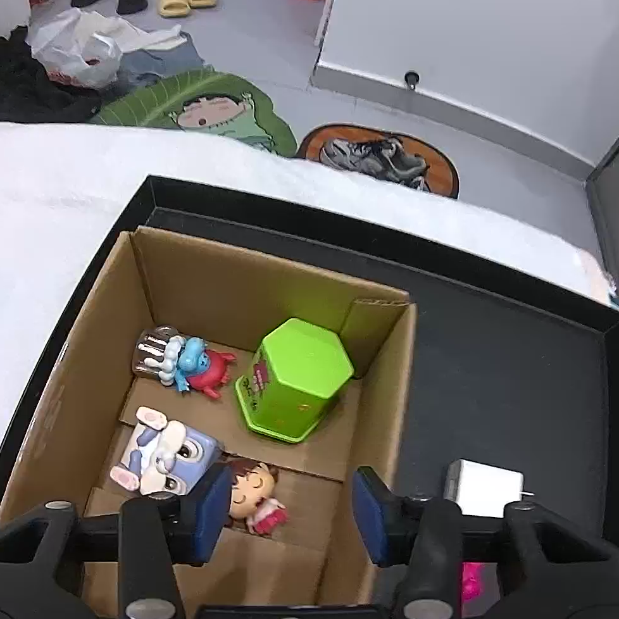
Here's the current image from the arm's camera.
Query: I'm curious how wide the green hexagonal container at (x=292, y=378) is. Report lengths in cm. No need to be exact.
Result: 5 cm
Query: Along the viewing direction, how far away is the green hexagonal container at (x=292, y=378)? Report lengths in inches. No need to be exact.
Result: 10 in
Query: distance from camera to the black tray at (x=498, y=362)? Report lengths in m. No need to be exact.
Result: 0.34 m
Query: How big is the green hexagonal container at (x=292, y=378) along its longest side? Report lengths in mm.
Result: 72 mm
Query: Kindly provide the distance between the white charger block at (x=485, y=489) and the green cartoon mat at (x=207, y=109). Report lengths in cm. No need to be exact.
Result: 116 cm
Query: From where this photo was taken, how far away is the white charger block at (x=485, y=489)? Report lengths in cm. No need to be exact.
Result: 28 cm
